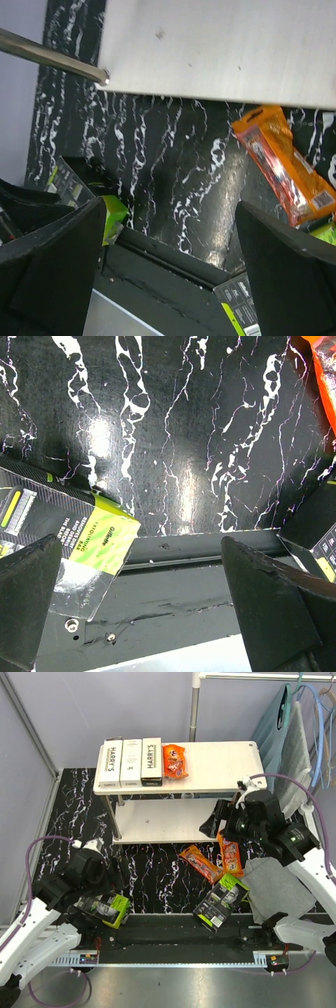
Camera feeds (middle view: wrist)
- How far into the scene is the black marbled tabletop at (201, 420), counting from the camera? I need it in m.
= 0.285
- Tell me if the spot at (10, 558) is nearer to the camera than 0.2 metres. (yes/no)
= Yes.
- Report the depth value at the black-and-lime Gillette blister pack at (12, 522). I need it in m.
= 0.184
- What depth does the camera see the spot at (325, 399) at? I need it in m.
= 0.337
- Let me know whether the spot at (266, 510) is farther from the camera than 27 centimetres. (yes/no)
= Yes.
